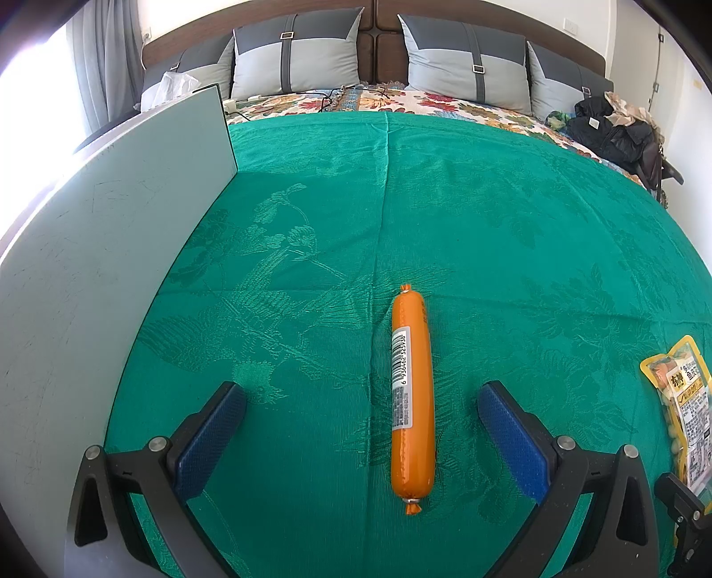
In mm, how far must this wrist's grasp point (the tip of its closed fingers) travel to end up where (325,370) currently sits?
21

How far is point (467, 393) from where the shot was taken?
11.0 centimetres

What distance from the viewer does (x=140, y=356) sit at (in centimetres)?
11.8

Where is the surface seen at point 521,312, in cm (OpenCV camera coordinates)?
(9.0, 0.4, 13.4)

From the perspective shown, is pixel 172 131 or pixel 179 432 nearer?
pixel 179 432

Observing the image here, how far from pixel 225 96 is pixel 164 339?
1264 mm

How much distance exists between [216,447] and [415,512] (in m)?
0.074

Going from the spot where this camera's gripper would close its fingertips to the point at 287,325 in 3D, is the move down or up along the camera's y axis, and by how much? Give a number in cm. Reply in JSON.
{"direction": "up", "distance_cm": 2.5}

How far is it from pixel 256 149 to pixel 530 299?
12.47 inches

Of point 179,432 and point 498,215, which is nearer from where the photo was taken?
point 179,432

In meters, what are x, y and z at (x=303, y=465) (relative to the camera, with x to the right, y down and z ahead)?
(-0.022, 0.063, 0.093)

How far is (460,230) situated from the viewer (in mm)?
174

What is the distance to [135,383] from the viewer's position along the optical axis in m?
0.109

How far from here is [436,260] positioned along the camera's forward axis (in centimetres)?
15.7

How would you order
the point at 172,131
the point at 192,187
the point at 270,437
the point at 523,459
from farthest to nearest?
the point at 192,187 > the point at 172,131 > the point at 270,437 > the point at 523,459

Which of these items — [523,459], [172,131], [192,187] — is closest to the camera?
[523,459]

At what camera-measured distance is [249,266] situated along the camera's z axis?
15.6 cm

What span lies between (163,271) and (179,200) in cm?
5.3

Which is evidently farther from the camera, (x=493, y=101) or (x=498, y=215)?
(x=493, y=101)

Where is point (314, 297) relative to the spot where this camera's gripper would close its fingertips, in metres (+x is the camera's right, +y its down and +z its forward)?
(-0.023, -0.039, 0.011)

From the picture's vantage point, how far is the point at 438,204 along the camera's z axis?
0.631ft

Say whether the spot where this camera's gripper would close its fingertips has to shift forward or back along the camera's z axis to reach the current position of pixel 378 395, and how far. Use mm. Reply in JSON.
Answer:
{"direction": "back", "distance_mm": 20}

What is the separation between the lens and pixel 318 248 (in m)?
0.164

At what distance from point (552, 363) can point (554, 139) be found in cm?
93.8

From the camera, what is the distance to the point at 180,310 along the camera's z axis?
138mm

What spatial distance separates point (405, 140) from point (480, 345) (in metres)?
0.260

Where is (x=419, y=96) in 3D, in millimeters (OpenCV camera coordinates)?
(214, -747, 751)
